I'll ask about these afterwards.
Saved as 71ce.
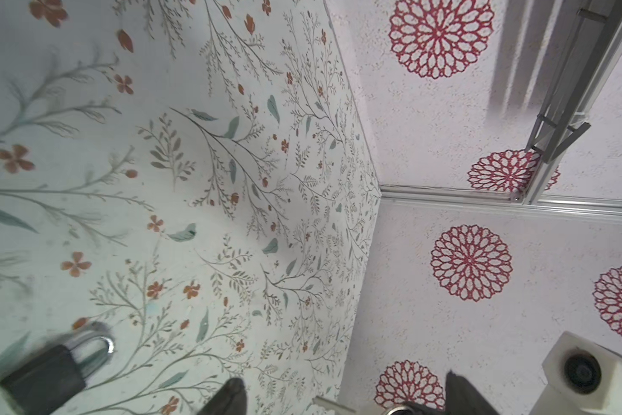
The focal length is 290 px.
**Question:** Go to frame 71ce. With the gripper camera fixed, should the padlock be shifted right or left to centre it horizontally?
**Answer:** right

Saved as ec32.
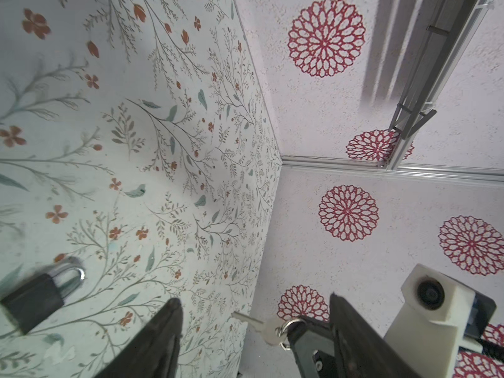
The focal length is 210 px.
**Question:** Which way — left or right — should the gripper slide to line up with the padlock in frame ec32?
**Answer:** left

